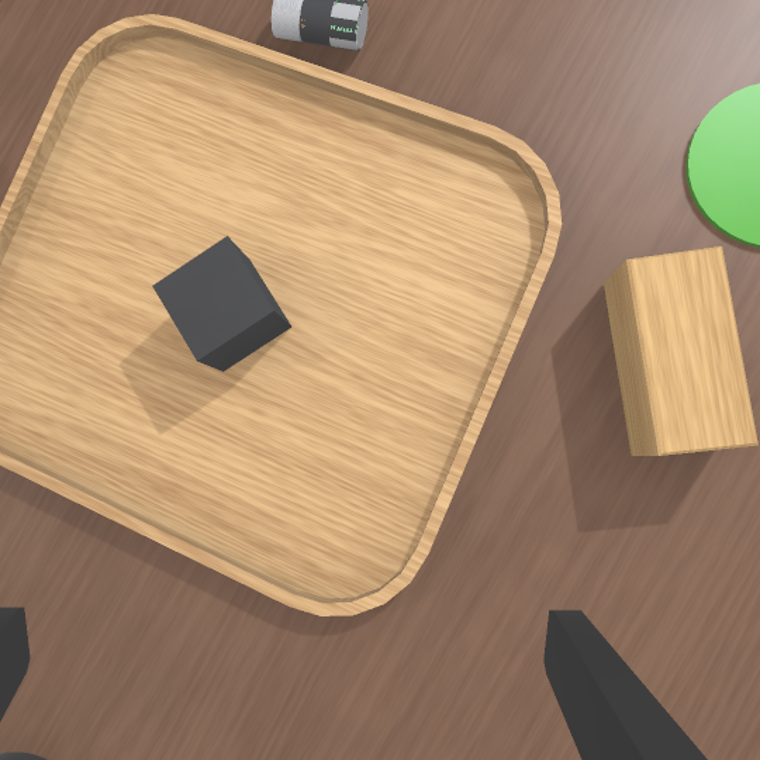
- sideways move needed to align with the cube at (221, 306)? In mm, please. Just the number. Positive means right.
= -44
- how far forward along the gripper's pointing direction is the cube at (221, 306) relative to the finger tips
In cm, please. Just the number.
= 27.0
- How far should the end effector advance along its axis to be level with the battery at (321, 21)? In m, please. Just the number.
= 0.348
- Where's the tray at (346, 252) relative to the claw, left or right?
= right
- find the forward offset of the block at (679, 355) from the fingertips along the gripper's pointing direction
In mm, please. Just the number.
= 227
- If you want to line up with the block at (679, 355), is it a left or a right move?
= right
